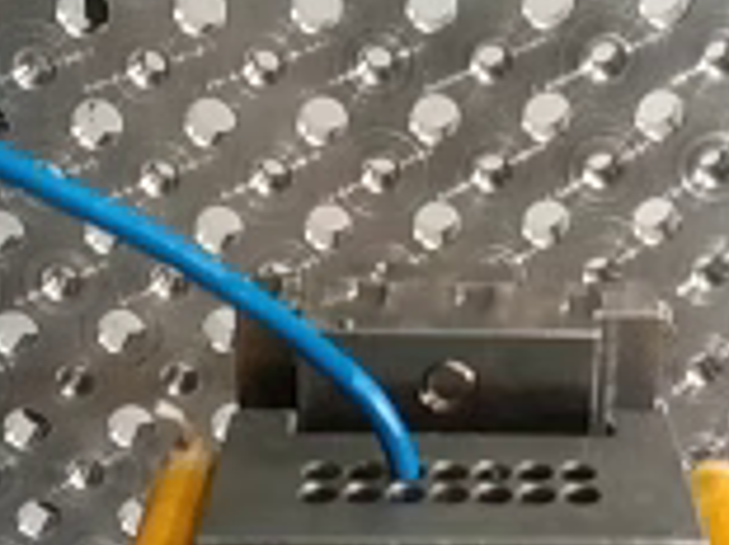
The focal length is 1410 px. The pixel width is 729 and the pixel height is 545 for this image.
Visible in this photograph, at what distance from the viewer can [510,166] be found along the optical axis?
0.253 m

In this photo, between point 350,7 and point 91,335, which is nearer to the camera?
point 350,7

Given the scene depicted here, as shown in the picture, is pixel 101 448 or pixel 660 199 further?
pixel 101 448

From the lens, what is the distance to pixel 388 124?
9.89 inches

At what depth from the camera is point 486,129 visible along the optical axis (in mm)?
251

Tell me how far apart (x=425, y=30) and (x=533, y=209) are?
3.8 centimetres

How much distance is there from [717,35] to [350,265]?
3.04 inches

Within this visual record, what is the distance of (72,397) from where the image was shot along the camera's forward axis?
0.896ft

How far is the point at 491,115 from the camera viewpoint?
250 mm

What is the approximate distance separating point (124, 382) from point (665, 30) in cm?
12.0

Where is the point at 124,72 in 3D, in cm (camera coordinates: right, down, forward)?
(-4.2, -3.5, 25.0)

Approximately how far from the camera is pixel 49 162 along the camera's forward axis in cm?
25.7

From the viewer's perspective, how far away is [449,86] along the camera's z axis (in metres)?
0.248

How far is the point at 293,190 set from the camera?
0.256m

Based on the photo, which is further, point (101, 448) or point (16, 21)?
point (101, 448)

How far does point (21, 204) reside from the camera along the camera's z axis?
10.23 inches

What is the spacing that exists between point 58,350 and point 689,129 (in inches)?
4.86

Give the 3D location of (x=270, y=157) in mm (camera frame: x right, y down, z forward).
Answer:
(-17, -21, 254)

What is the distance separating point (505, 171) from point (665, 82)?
0.105ft

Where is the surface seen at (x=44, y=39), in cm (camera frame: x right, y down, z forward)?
(-5.5, -4.0, 24.9)

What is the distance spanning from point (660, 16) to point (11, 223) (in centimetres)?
12.2
